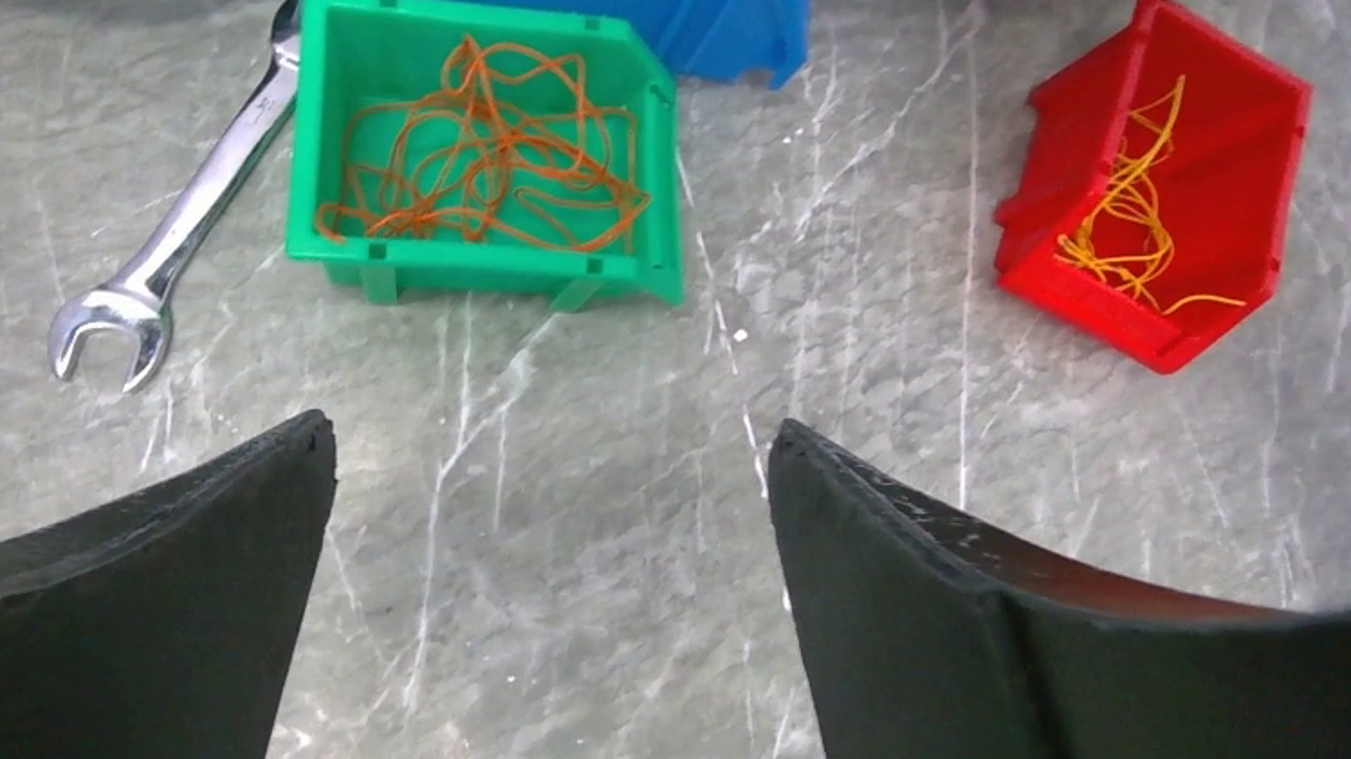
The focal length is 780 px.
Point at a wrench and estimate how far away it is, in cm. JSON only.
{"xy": [127, 305], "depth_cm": 35.1}
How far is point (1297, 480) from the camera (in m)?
0.487
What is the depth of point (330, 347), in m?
0.375
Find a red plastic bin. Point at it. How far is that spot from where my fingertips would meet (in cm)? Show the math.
Where the fingertips would meet: pixel (552, 430), depth ≈ 14.9 cm
Red plastic bin: pixel (1225, 175), depth ≈ 46.0 cm
Forward = object depth - fingertip depth = 46.0 - 14.9 = 31.1 cm
Right of the fingertips ≈ 38.9 cm
Down from the fingertips ≈ -11.5 cm
Straight-line distance = √(forward² + right² + down²) = √(31.1² + 38.9² + (-11.5)²) = 51.1 cm
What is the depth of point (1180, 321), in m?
0.437
